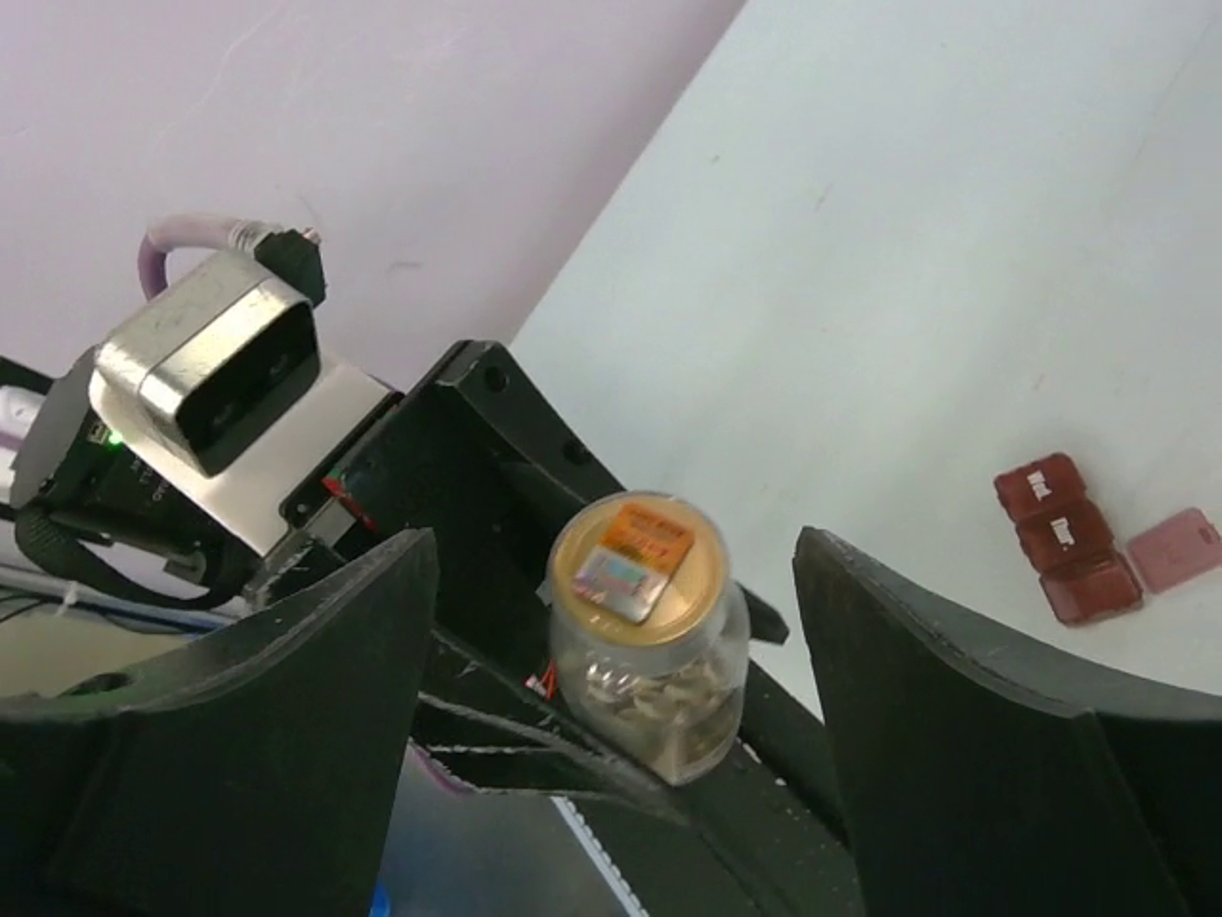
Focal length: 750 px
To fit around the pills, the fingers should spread 5.2 cm.
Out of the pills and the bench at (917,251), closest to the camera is the pills.
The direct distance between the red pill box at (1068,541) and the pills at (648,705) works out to 29.4 cm.
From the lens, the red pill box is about 37.4 cm away.
